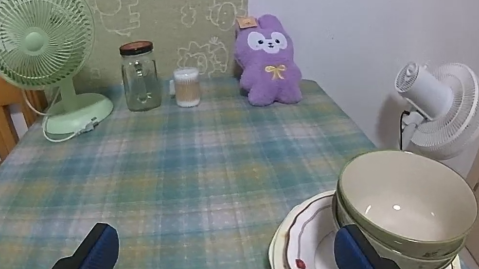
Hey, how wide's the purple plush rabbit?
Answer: 11.8 cm
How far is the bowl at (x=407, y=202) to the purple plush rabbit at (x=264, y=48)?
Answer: 46.7 cm
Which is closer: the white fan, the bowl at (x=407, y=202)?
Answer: The bowl
